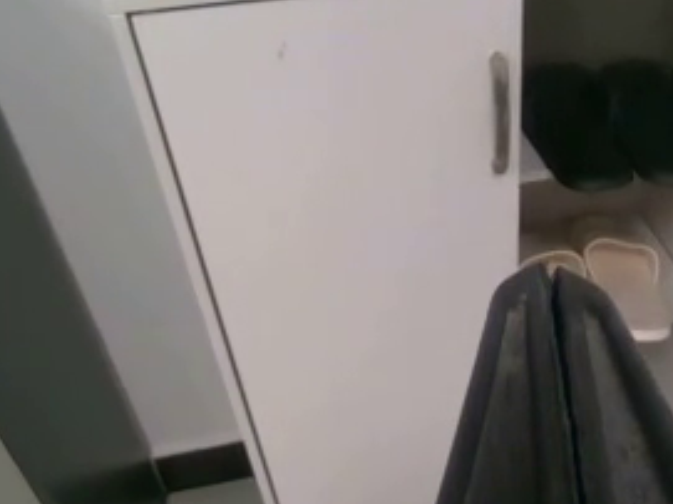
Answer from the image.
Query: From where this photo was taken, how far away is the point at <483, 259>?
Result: 66.1 cm
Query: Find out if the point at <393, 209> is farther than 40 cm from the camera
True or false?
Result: true
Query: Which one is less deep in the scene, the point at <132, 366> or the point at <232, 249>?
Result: the point at <232, 249>
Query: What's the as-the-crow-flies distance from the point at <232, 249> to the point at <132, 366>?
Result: 47.5 cm
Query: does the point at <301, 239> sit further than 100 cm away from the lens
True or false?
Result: false
